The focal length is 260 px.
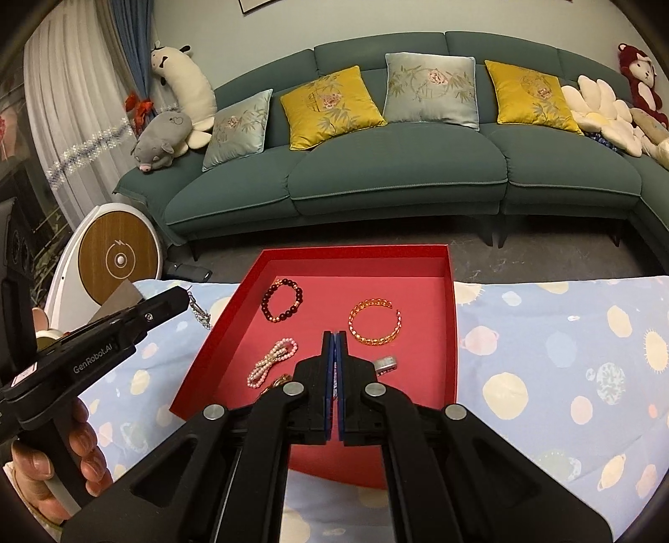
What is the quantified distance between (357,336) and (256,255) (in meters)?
1.001

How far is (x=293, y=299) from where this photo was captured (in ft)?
1.073

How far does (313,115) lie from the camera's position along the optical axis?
96.2 centimetres

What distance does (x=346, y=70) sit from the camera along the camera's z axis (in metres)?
0.954

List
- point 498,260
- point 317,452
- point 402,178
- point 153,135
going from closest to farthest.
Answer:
point 317,452
point 402,178
point 498,260
point 153,135

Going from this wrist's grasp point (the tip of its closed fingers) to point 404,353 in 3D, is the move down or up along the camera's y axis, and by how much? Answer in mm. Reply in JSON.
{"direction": "down", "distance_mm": 43}

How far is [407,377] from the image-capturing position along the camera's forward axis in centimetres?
21.6

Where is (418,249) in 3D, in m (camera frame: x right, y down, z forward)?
(0.093, -0.025, 0.277)

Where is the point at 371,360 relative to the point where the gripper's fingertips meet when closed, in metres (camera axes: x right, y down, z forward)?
(0.035, 0.051, 0.110)

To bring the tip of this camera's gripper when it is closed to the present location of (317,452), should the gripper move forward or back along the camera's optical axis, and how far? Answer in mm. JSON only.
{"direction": "forward", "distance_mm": 50}

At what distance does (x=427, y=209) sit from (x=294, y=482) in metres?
0.774

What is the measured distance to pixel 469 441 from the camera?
5.1cm

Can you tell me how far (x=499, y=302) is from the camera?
24.2 cm

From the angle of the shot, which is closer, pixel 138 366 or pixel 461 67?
pixel 138 366

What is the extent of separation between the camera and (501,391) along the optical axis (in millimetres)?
175

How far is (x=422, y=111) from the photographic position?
86.4cm

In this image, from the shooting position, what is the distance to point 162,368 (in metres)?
0.285

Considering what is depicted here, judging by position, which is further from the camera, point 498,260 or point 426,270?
point 498,260

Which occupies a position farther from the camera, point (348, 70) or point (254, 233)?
point (254, 233)

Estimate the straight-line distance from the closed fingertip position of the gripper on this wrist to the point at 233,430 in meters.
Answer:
0.074

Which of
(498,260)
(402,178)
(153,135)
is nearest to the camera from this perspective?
(402,178)

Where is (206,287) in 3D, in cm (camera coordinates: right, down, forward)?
(-21.7, 2.7, 39.7)

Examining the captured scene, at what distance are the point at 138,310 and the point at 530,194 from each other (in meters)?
0.886

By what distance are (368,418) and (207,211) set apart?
1.053 m

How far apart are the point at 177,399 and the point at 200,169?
1.365 m

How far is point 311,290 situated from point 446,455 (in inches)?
11.26

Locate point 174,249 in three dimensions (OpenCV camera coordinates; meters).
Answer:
(-1.004, -0.133, 1.382)
